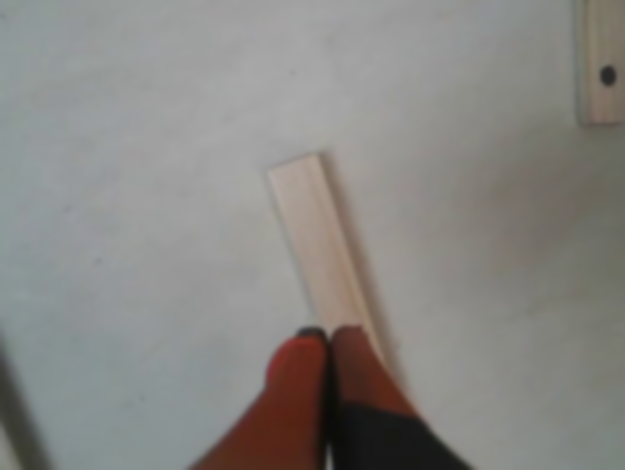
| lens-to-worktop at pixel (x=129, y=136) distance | 7.1 inches |
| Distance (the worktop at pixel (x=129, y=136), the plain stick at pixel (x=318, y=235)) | 2.7 inches |
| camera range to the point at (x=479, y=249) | 8.2 inches |
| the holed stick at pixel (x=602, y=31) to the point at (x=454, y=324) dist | 4.7 inches |
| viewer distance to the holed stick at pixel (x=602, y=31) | 8.1 inches |
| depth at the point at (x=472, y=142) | 8.1 inches |
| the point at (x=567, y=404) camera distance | 8.6 inches |
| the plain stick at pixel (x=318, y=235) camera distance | 7.7 inches |
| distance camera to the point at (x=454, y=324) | 8.2 inches |
